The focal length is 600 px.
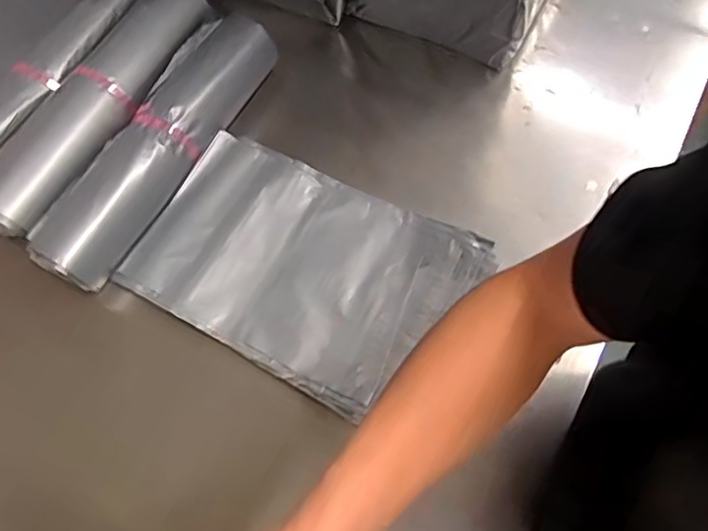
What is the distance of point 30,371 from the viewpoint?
71.1cm

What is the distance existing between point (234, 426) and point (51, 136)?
426 millimetres

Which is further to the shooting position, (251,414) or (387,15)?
(387,15)

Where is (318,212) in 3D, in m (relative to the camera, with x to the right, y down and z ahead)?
(-0.044, -0.065, 0.739)

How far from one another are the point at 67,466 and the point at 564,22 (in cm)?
94.8

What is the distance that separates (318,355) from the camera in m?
0.675

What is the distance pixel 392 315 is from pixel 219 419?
282 mm

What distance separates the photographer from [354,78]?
99.4 cm

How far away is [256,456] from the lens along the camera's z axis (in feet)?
2.563

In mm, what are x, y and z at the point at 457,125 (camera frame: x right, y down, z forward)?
(171, -230, 987)

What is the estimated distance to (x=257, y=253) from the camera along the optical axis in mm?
716

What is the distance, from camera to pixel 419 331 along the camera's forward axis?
674 mm

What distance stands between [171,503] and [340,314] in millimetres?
318

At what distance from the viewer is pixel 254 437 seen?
2.579 ft

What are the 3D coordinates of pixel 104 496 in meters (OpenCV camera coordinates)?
(-0.295, 0.274, 0.708)

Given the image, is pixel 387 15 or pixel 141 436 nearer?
pixel 141 436

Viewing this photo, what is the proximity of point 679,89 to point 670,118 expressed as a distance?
3.9cm

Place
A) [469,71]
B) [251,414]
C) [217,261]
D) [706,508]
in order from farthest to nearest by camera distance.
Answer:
[469,71] > [251,414] > [217,261] > [706,508]

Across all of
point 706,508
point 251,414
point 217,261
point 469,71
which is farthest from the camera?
point 469,71

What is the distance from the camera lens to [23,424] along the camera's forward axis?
27.35 inches

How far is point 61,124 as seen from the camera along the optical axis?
28.74 inches

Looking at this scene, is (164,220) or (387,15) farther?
(387,15)

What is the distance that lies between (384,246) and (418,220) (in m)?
0.052
